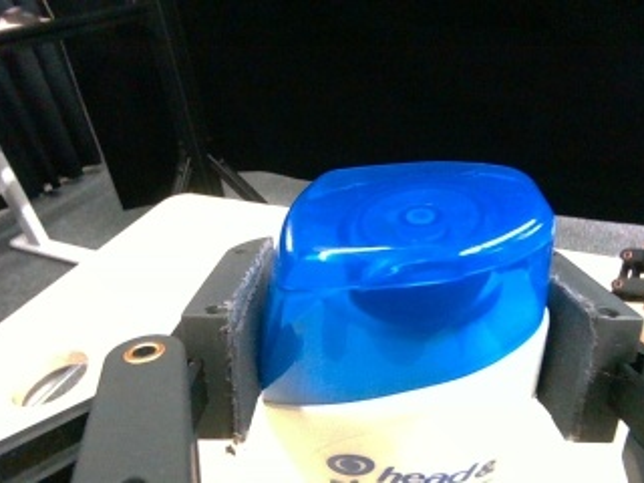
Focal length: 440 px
| the bottle seen at (405, 272) or pixel (224, 206) in front | bottle seen at (405, 272) |
| measured depth of pixel (151, 93) (cm) | 136 |
| pixel (83, 206) depth value (cm) | 192 |
